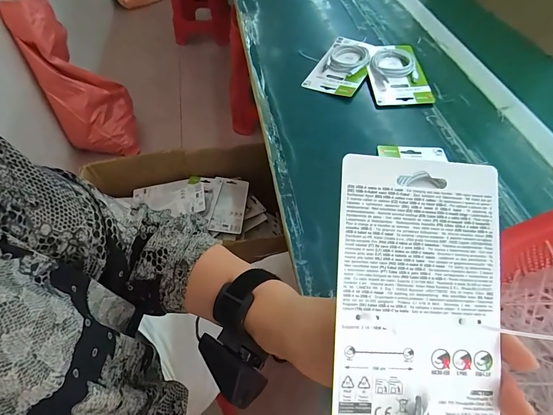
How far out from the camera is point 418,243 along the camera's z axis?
0.635 feet

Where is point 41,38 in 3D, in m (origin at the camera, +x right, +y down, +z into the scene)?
(-0.887, -0.636, 1.215)

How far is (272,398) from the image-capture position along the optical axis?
0.789 metres

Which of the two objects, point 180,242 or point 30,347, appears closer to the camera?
point 30,347

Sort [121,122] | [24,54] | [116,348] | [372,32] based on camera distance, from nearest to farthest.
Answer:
[116,348]
[372,32]
[24,54]
[121,122]

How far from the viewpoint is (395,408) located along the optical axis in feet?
0.603

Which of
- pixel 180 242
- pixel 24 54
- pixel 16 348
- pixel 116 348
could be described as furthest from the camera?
pixel 24 54

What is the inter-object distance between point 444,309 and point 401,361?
0.040 m

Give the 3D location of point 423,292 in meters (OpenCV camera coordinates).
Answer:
(0.087, 0.051, 0.191)

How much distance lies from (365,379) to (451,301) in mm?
68

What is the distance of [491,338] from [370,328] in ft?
0.242

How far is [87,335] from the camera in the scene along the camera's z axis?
8.70 inches

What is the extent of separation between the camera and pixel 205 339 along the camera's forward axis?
0.290 metres

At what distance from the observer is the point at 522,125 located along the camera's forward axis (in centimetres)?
53.4

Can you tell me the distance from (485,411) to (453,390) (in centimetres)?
2.3

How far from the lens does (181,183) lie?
0.939m

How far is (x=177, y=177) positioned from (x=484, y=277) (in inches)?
35.96

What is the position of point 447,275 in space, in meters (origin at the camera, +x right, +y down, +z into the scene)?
(0.103, 0.041, 0.193)

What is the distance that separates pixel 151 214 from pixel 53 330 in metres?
0.150

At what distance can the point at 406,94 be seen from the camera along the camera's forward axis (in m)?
0.573

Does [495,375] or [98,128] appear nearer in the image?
[495,375]

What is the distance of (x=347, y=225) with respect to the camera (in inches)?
7.57

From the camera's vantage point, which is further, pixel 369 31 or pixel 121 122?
pixel 121 122
